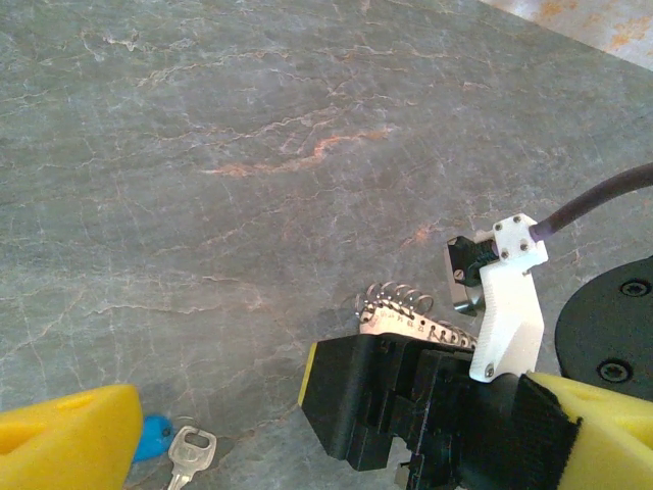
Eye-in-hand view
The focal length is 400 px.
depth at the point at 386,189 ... 348 millimeters
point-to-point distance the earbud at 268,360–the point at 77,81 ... no earbud visible
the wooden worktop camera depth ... no wooden worktop visible
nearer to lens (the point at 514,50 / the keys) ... the keys
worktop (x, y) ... 205,153
